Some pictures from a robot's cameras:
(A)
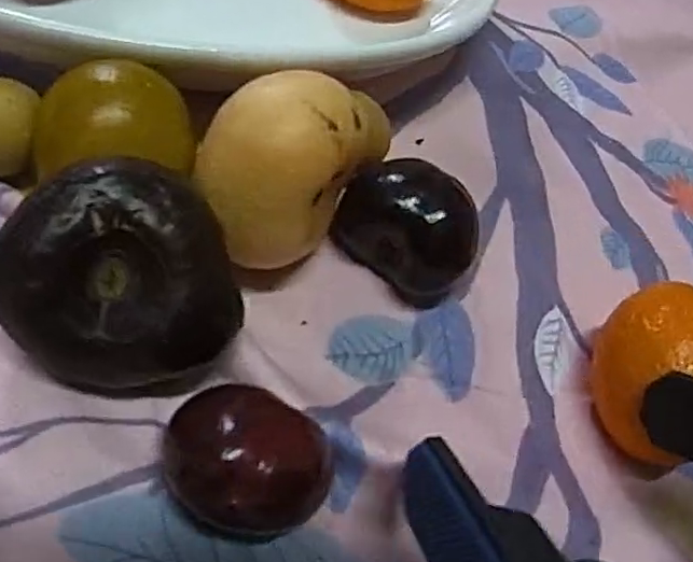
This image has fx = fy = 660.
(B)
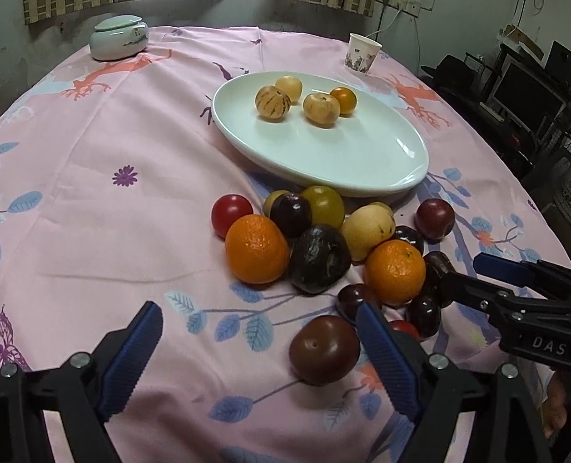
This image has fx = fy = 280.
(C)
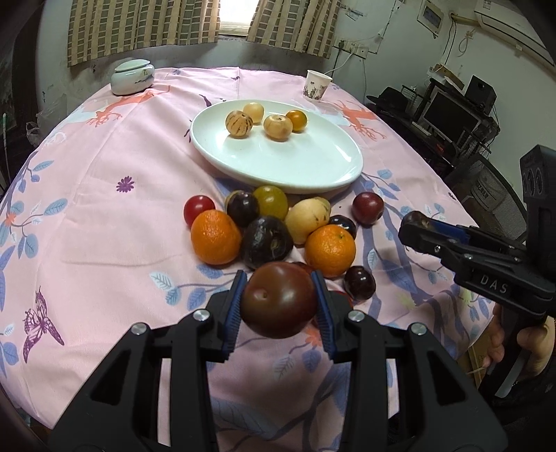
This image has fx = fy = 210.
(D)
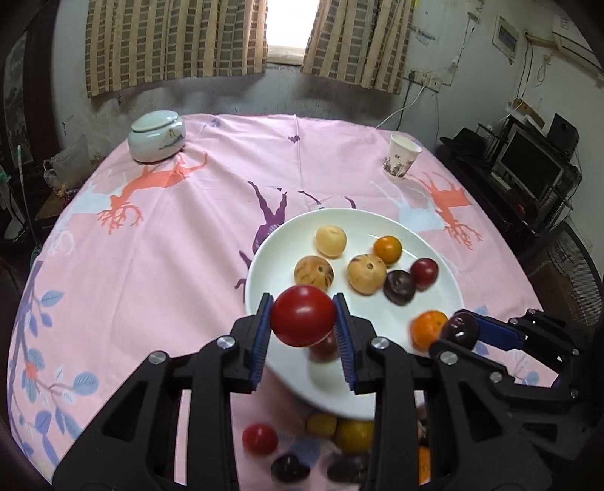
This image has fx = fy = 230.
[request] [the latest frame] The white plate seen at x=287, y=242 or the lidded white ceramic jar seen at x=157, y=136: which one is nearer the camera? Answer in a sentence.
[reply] For the white plate seen at x=287, y=242 versus the lidded white ceramic jar seen at x=157, y=136, closer to the camera is the white plate.
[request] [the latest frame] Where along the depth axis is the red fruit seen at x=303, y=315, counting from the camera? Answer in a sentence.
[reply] The estimated depth of the red fruit seen at x=303, y=315 from the camera is 10 cm.
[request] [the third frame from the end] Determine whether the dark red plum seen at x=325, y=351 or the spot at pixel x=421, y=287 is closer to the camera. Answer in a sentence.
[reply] Of the dark red plum seen at x=325, y=351 and the spot at pixel x=421, y=287, the camera is closer to the dark red plum seen at x=325, y=351.
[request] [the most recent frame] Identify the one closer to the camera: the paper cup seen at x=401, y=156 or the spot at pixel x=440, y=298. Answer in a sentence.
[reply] Weighing the paper cup seen at x=401, y=156 against the spot at pixel x=440, y=298 for camera distance, the nearer is the spot at pixel x=440, y=298.
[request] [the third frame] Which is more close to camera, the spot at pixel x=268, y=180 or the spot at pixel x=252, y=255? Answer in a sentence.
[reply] Between the spot at pixel x=268, y=180 and the spot at pixel x=252, y=255, the one closer to the camera is the spot at pixel x=252, y=255.
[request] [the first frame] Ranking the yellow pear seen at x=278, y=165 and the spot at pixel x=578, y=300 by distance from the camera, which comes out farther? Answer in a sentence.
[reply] Depth comparison of the yellow pear seen at x=278, y=165 and the spot at pixel x=578, y=300: the farther is the spot at pixel x=578, y=300.
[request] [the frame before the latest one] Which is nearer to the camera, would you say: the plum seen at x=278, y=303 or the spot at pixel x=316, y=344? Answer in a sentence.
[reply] Of the two, the plum seen at x=278, y=303 and the spot at pixel x=316, y=344, the one nearest the camera is the plum seen at x=278, y=303.
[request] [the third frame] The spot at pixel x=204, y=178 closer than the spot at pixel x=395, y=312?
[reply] No
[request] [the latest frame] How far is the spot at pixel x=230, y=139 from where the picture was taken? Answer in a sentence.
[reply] The camera sees the spot at pixel x=230, y=139 at a depth of 46 cm.
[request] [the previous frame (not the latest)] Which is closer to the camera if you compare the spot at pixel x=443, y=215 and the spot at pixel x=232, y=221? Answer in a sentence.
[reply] Comparing the spot at pixel x=443, y=215 with the spot at pixel x=232, y=221, the nearer to the camera is the spot at pixel x=232, y=221.
